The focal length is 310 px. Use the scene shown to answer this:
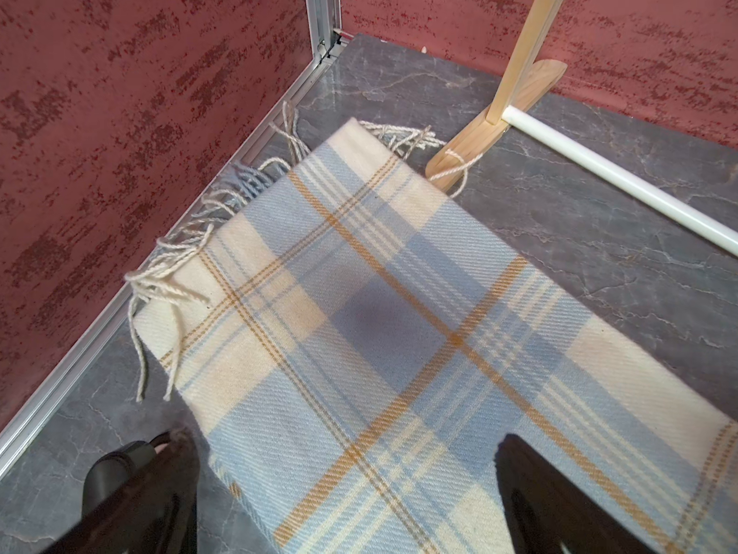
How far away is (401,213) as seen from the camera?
277mm

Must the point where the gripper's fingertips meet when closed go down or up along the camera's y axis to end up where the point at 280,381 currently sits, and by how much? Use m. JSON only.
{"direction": "down", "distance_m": 0.024}

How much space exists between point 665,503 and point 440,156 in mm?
288

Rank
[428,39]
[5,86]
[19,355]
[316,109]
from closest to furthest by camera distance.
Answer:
[5,86], [19,355], [316,109], [428,39]

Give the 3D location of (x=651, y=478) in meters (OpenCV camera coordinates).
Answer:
(0.182, 0.122, 0.217)

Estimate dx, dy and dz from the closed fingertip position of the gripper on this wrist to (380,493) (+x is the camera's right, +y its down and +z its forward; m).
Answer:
(0.015, 0.083, 0.110)

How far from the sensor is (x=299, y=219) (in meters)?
0.274

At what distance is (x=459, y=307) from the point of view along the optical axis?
255mm

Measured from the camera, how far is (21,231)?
0.207m

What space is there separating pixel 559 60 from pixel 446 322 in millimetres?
316

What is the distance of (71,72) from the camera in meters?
0.200

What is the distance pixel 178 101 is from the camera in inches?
11.18

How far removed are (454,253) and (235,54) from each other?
0.303m

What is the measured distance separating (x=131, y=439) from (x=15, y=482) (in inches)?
3.12

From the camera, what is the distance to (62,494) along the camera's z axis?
0.644 feet

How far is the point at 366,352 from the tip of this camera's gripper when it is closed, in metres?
0.149

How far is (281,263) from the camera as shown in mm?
257

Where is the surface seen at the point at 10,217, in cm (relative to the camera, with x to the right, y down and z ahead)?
(-25.4, -3.9, 19.9)

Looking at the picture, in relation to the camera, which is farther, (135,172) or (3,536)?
(135,172)

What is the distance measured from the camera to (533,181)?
1.019ft

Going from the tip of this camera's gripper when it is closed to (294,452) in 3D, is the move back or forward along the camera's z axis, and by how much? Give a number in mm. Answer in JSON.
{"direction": "forward", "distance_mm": 118}

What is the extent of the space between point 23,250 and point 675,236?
0.529m

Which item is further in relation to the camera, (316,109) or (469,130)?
(316,109)

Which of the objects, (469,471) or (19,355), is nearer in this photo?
(469,471)

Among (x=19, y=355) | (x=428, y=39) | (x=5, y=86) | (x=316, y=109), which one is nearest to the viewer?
(x=5, y=86)

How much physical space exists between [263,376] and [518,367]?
0.191 meters

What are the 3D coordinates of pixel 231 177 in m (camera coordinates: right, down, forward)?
(-0.143, -0.097, 0.310)
